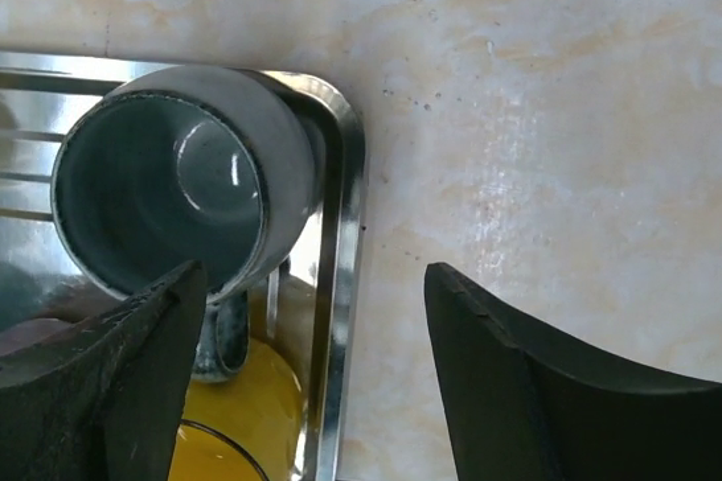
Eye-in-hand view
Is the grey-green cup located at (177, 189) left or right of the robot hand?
Left.

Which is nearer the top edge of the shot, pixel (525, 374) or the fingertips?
The fingertips.

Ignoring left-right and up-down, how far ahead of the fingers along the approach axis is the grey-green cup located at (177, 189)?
9.4 centimeters.

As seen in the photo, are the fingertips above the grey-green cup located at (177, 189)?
No.

